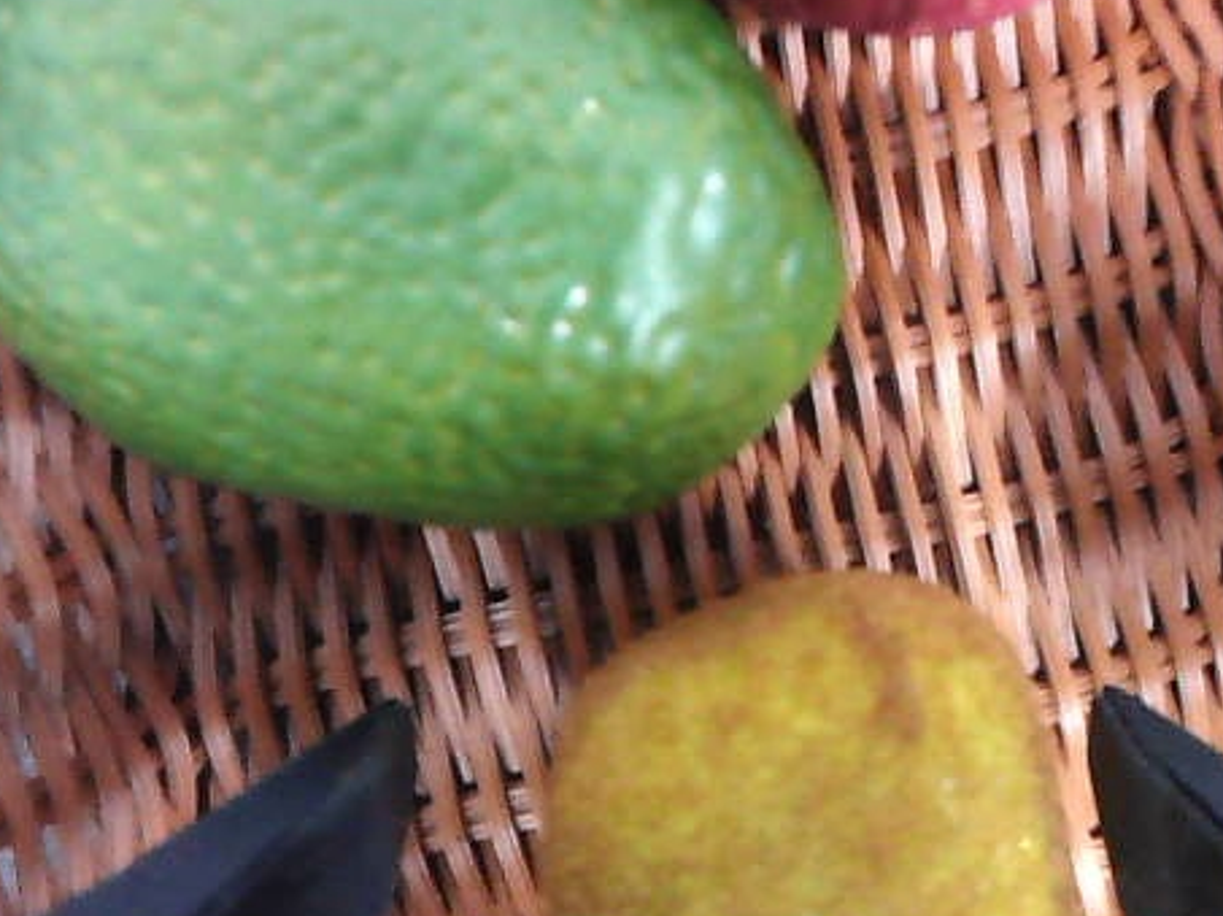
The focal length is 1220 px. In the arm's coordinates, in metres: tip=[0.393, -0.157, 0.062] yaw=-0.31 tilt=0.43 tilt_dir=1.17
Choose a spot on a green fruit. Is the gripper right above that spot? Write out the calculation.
Green fruit: pixel (371, 190)
Where the gripper would land: (767, 728)
Error right in the picture ≈ -0.031 m
Error up in the picture ≈ 0.046 m
Picture right, in the arm's axes = (cos(yaw), sin(yaw)) = (cos(-0.31), sin(-0.31)) = (0.952, -0.305)
Picture up, in the arm's axes = (-sin(yaw), cos(yaw)) = (0.305, 0.952)
Move = error right × picture right + error up × picture up = -0.031 × (0.952, -0.305) + 0.046 × (0.305, 0.952) = (-0.015, 0.053) m
Target = tip + move = (0.393, -0.157) + (-0.015, 0.053) = (0.378, -0.104) m
Length of the move = √((-0.015)² + 0.053²) = 0.055 m
Lined up (within 0.02 m)? 0.055 ≥ 0.02, so no
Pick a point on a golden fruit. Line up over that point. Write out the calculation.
Golden fruit: pixel (805, 838)
Where the gripper would land: (767, 728)
Error right in the picture ≈ 0.002 m
Error up in the picture ≈ -0.006 m
Picture right, in the arm's axes = (cos(yaw), sin(yaw)) = (cos(-0.31), sin(-0.31)) = (0.952, -0.305)
Picture up, in the arm's axes = (-sin(yaw), cos(yaw)) = (0.305, 0.952)
Move = error right × picture right + error up × picture up = 0.002 × (0.952, -0.305) + (-0.006) × (0.305, 0.952) = (0.000, -0.006) m
Target = tip + move = (0.393, -0.157) + (0.000, -0.006) = (0.393, -0.163) m
Length of the move = √(0.000² + (-0.006)²) = 0.006 m
Lined up already (within 0.02 m)? 0.006 < 0.02, so yes
